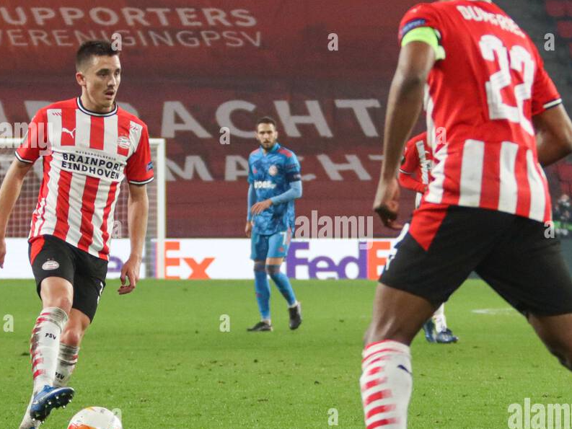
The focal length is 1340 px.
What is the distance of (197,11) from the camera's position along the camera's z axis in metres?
25.6

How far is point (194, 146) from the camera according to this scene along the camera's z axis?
24.9m

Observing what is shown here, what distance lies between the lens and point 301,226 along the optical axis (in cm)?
2384

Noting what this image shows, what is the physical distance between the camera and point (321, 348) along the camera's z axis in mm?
11111

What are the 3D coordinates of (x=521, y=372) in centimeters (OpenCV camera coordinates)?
(163, 110, 923)

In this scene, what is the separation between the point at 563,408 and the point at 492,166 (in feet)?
11.3

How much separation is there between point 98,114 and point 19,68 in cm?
1918

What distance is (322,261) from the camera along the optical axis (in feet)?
74.7

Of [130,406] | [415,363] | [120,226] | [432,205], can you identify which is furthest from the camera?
[120,226]

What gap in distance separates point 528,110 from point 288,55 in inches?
840

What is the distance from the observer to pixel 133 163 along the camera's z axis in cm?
680

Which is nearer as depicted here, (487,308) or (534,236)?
(534,236)

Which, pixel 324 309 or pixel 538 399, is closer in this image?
pixel 538 399

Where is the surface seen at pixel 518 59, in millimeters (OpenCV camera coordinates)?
(754, -502, 4333)

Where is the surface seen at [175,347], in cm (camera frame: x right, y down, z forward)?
(-93, 111, 1123)

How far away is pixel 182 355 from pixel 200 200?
13641 mm

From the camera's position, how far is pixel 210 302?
55.5 feet

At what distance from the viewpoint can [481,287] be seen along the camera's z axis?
69.4ft

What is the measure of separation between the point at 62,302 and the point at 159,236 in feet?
52.3

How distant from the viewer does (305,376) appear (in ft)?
29.5

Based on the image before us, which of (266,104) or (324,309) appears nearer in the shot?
(324,309)

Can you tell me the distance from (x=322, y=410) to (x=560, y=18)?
21.1 meters

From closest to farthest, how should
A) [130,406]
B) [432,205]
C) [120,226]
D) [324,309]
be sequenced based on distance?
1. [432,205]
2. [130,406]
3. [324,309]
4. [120,226]
